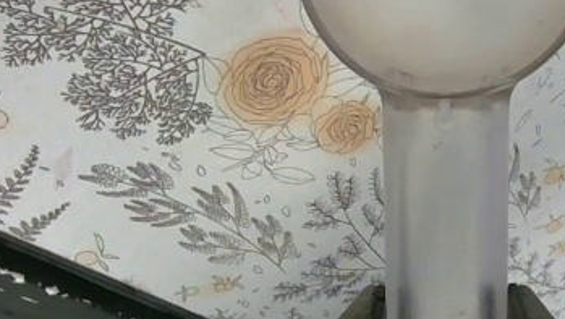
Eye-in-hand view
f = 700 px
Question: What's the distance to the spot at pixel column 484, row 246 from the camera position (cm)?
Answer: roughly 12.2 cm

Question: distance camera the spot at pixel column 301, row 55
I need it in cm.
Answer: roughly 26.9 cm

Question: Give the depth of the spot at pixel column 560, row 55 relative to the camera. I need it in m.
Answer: roughly 0.309 m

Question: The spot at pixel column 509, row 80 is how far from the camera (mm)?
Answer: roughly 112 mm

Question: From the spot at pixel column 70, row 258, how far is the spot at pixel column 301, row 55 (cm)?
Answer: roughly 12.2 cm

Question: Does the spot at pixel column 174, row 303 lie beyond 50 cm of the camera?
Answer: no

